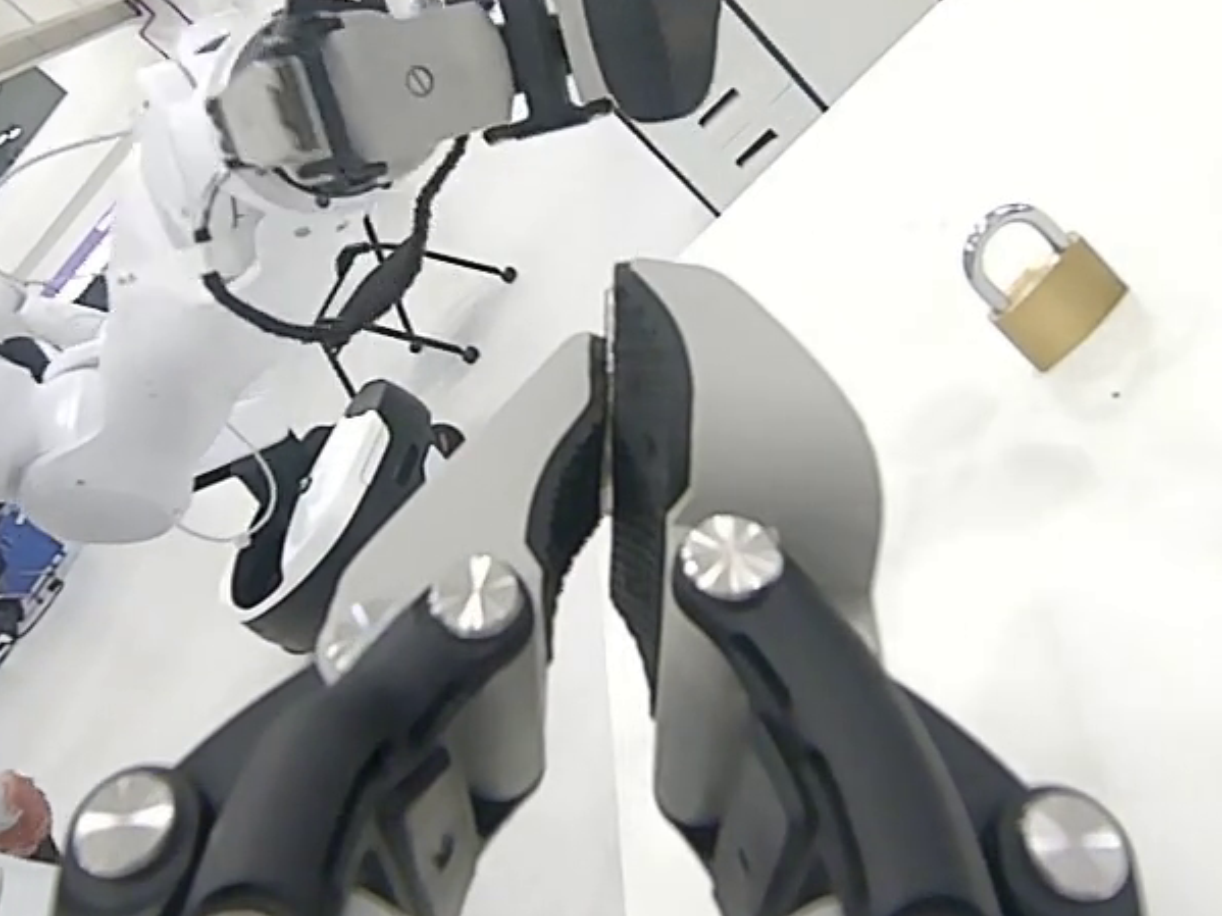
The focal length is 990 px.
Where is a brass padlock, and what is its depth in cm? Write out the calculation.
Location: (1061, 298)
Edges: (994, 319), (1076, 237)
Size in the image = √((1076 − 994)² + (319 − 237)²) = 116 px
True size ≈ 4.2 cm
Depth = focal length × true size / size in the image = 990 × 4.2 / 116 = 35.8 cm
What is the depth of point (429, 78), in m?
0.274
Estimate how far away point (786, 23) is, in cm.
204.3
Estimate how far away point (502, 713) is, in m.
0.085
